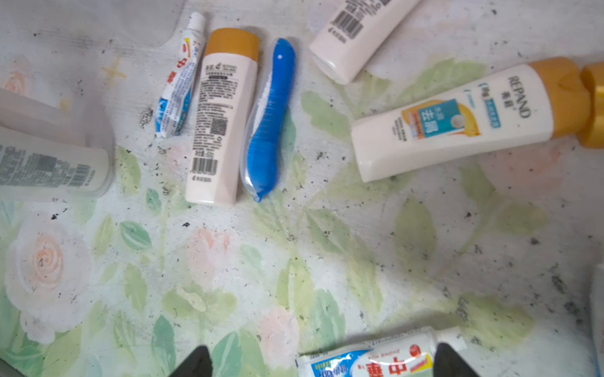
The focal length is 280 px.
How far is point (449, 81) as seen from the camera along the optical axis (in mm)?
177

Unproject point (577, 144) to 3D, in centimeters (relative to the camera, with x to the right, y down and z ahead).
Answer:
(15.6, -2.3, 15.1)

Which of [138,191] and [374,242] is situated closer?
[374,242]

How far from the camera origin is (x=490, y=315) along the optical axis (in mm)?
157

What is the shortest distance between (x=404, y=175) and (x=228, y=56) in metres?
0.143

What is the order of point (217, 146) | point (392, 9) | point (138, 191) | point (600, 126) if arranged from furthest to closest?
point (138, 191)
point (217, 146)
point (392, 9)
point (600, 126)

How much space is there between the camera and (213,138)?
19.9 centimetres

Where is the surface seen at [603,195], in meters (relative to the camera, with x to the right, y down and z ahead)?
(0.166, 0.003, 0.145)

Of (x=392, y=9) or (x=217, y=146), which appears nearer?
(x=392, y=9)

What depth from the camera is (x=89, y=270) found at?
0.855ft

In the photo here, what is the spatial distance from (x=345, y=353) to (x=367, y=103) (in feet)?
0.495

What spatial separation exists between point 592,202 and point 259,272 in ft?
0.675

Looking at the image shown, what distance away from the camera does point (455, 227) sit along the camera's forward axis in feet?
0.549

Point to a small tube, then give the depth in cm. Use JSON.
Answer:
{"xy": [366, 368], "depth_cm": 16.4}

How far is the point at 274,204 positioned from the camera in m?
0.208

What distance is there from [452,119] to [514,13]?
84mm

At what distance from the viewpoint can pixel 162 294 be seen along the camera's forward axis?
233 mm

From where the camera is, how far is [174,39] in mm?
255
